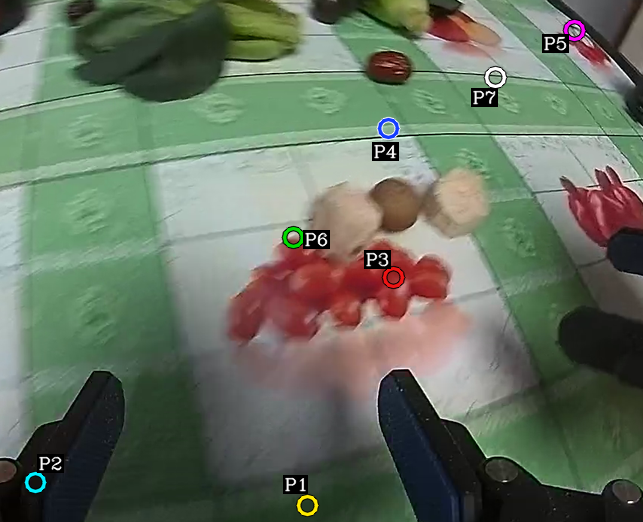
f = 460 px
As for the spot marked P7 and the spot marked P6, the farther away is the spot marked P7.
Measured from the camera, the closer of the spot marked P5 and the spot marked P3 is the spot marked P3.
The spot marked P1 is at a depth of 13.5 centimeters.
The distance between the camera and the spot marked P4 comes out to 24.4 centimeters.
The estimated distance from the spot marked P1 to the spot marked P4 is 19.0 centimeters.
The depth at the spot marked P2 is 6.4 centimeters.
